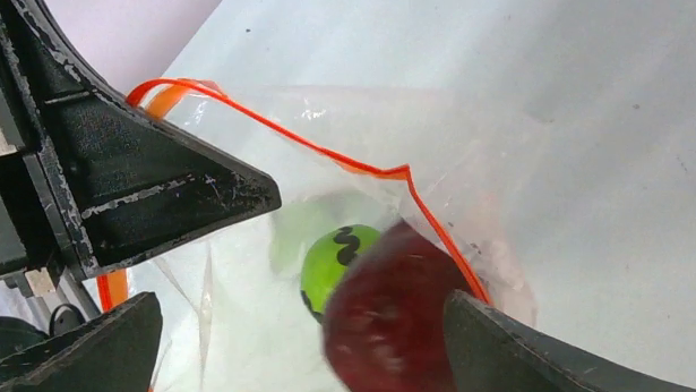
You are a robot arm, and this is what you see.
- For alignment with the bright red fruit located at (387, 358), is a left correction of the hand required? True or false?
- False.
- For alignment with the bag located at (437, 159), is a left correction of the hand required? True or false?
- False.
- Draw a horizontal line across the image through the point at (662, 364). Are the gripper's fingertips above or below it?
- The gripper's fingertips appear above the point at (662, 364) in the image.
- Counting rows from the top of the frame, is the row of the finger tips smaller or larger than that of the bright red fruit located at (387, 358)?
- The row number is smaller for the finger tips.
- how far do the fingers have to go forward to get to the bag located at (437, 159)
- Something like 24.9 cm.
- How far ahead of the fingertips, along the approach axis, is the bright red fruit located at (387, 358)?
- Approx. 2.1 cm.
